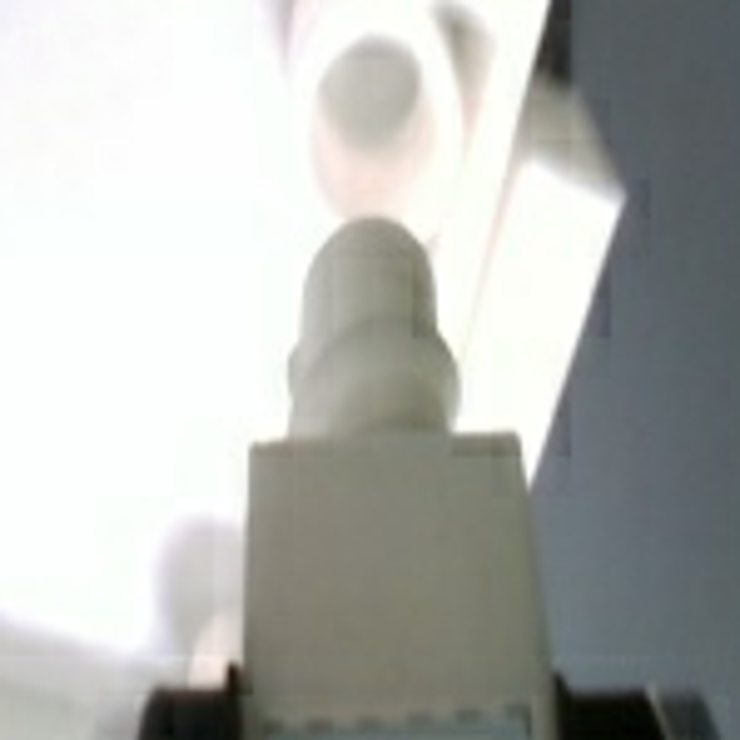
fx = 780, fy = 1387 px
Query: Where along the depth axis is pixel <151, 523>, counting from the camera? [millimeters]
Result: 201 mm
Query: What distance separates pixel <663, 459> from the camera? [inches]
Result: 8.4 in
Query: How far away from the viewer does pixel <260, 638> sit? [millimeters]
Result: 73 mm
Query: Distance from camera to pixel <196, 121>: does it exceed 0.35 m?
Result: no
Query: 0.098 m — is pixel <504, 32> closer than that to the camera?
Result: no
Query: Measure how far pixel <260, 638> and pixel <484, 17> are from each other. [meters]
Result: 0.086 m
